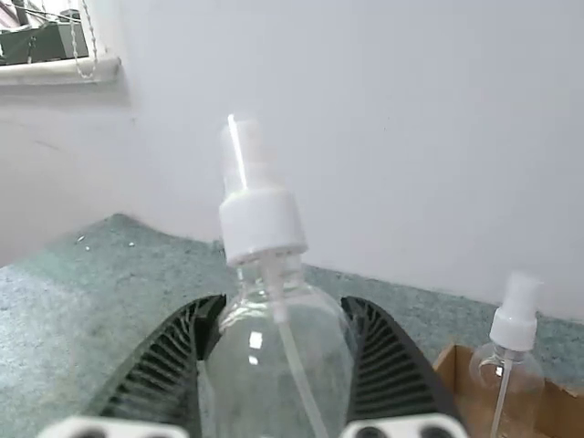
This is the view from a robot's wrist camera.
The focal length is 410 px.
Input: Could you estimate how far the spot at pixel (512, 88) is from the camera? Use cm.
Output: 36.7 centimeters
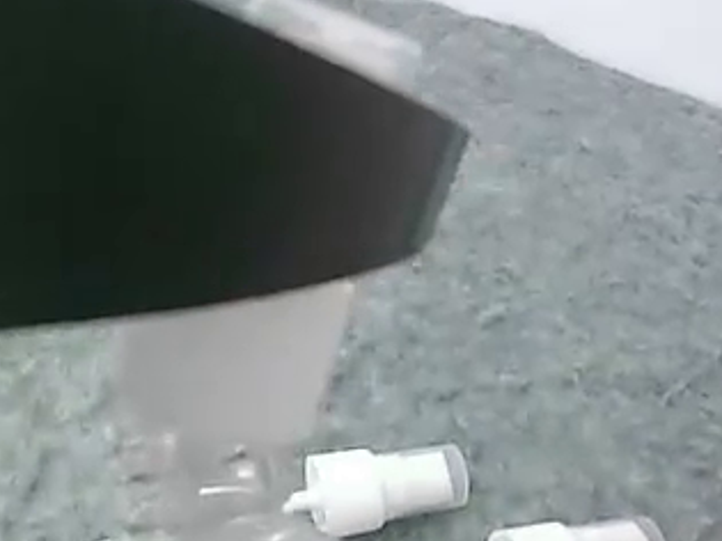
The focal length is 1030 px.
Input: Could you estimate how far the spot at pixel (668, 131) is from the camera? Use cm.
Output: 46.1 centimeters
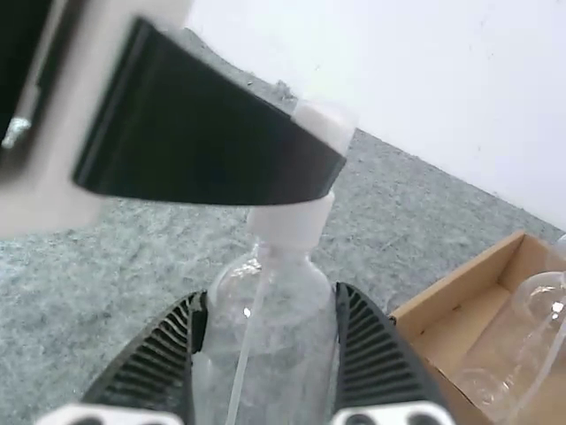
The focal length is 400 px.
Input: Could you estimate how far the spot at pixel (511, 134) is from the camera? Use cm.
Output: 41.0 centimeters
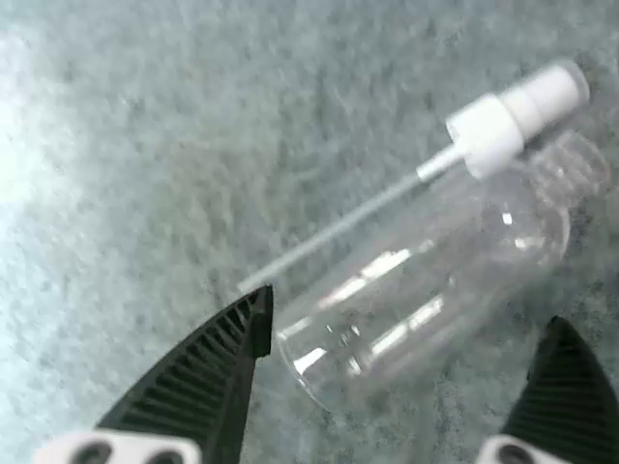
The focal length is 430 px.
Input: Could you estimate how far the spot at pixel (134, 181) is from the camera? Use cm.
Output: 27.1 centimeters
